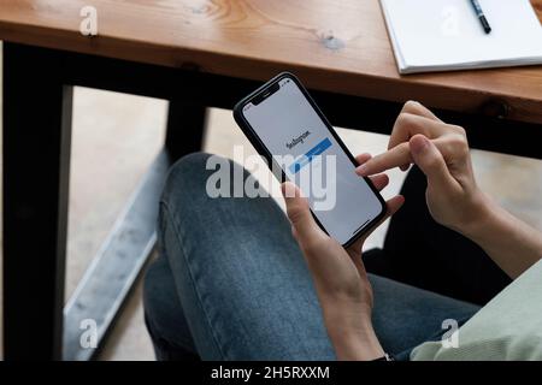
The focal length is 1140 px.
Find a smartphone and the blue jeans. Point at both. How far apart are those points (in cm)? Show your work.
Smartphone: pixel (310, 157), depth ≈ 95.9 cm
Blue jeans: pixel (257, 284), depth ≈ 100.6 cm
Difference in the image plane ≈ 12.0 cm
Depth difference = 100.6 − 95.9 = 4.7 cm
Total distance = √(difference in the image plane² + depth difference²) = √(12.0² + 4.7²) = 12.9 cm
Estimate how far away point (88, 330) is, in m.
1.389
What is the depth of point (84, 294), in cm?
143.6
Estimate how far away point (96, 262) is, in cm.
148.3
